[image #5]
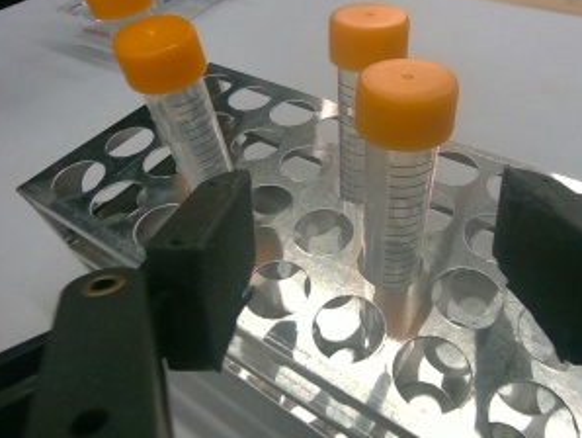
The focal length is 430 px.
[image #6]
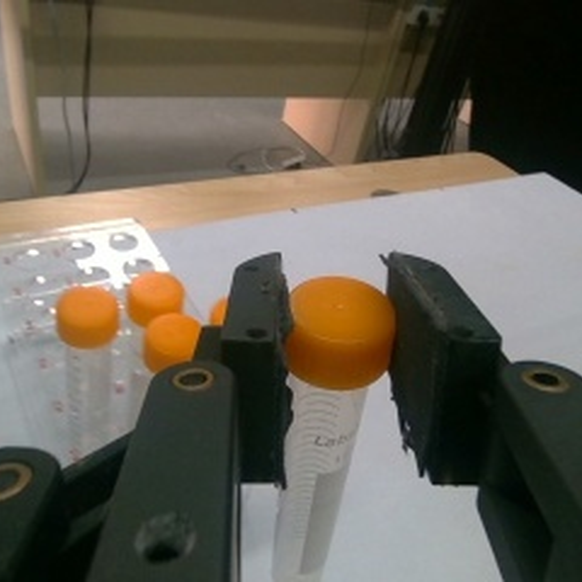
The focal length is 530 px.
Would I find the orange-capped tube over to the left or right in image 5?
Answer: right
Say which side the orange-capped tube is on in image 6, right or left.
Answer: left
